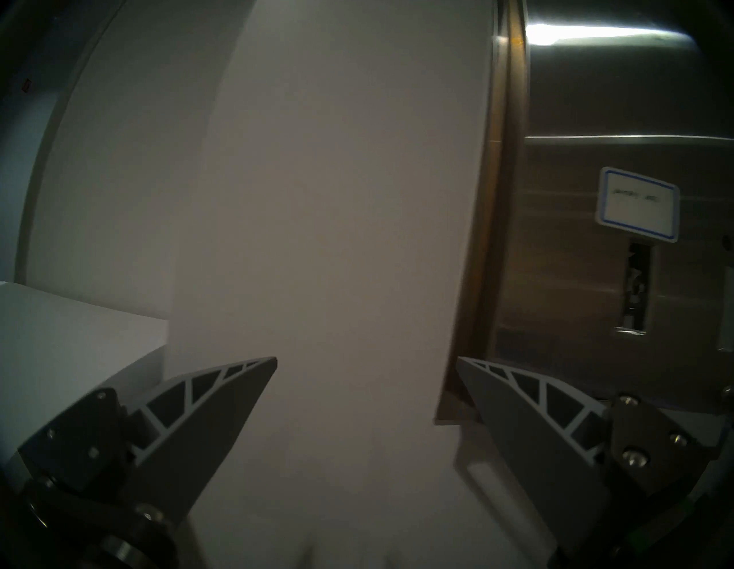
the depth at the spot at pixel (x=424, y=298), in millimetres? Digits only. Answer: 289
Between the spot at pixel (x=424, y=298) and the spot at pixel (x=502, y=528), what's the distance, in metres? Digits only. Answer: 0.40
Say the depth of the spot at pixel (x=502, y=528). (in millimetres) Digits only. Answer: 360
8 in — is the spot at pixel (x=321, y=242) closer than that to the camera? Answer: No
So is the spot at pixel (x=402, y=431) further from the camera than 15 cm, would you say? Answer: Yes
